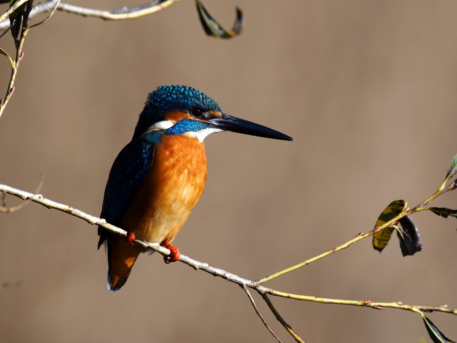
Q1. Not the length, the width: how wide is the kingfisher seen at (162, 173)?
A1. 4.8 cm.

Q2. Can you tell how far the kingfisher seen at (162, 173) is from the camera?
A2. 31.8 cm.

